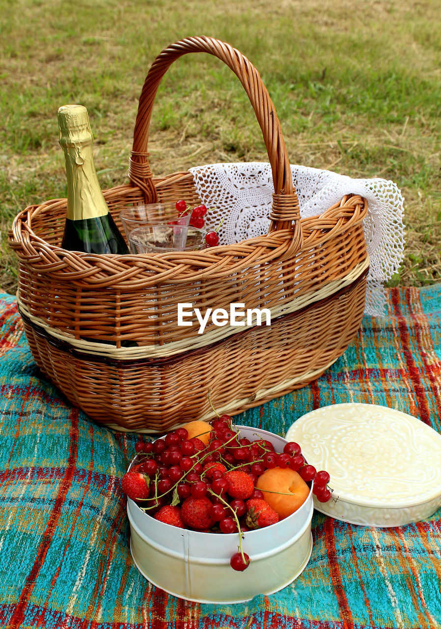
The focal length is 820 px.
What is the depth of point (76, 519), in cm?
81.1
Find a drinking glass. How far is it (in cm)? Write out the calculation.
Location: (166, 238)
Edge pixels: (128, 239), (205, 238)
Span in pixels = √((205 − 128)² + (239 − 238)²) = 77 px
Actual span ≈ 9.1 cm
Depth = focal length × actual span / span in pixels = 820 × 9.1 / 77 = 96.9 cm
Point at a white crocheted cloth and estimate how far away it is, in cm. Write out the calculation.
Location: (314, 199)
Edge pixels: (193, 177), (402, 239)
Span in pixels = √((402 − 193)² + (239 − 177)²) = 218 px
Actual span ≈ 30.9 cm
Depth = focal length × actual span / span in pixels = 820 × 30.9 / 218 = 116.2 cm
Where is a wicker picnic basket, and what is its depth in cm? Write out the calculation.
Location: (200, 279)
Edge pixels: (31, 348), (360, 229)
Span in pixels = √((360 − 31)² + (348 − 229)²) = 350 px
Actual span ≈ 37.8 cm
Depth = focal length × actual span / span in pixels = 820 × 37.8 / 350 = 88.6 cm
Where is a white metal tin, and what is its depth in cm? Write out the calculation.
Location: (215, 552)
Edge pixels: (135, 563), (312, 540)
Span in pixels = √((312 − 135)² + (563 − 540)²) = 178 px
Actual span ≈ 16.5 cm
Depth = focal length × actual span / span in pixels = 820 × 16.5 / 178 = 76.0 cm
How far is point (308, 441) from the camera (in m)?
0.915
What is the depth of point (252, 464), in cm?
81.3
